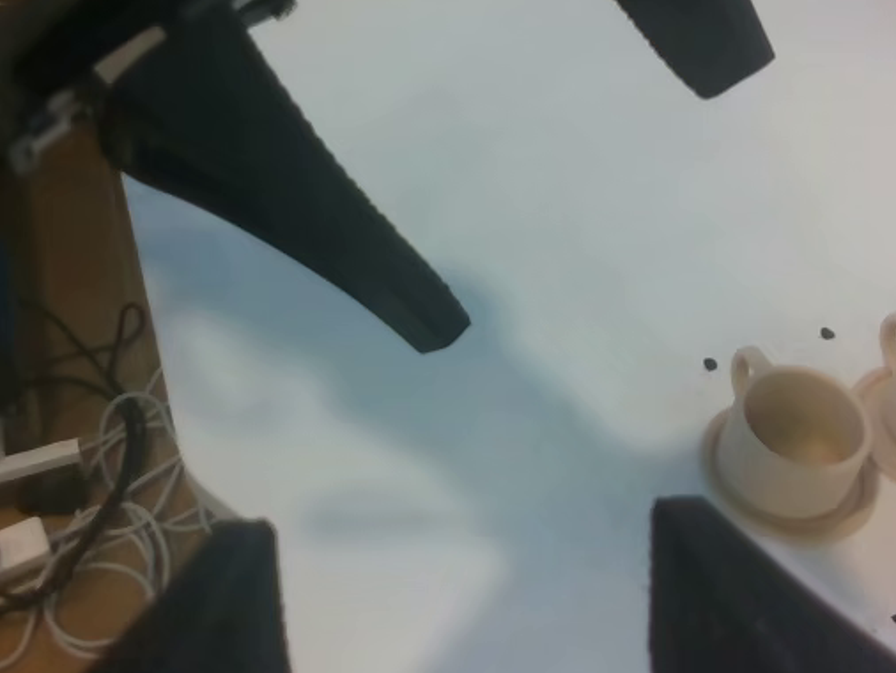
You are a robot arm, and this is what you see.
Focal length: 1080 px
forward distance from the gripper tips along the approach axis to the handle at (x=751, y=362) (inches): 13.3
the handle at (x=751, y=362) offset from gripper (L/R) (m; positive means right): 0.161
